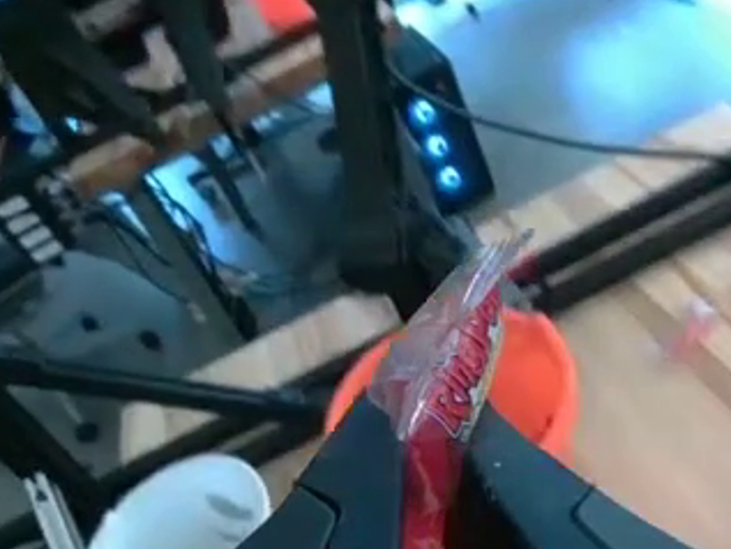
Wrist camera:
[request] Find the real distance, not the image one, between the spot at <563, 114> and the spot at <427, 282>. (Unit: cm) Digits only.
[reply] 224.9
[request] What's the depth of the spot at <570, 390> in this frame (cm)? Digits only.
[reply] 43.8
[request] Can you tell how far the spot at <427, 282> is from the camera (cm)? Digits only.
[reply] 62.3
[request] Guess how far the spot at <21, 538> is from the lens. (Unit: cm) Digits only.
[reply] 71.5
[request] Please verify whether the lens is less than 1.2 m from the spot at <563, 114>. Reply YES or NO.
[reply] NO
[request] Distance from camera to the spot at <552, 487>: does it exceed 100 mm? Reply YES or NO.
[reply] NO
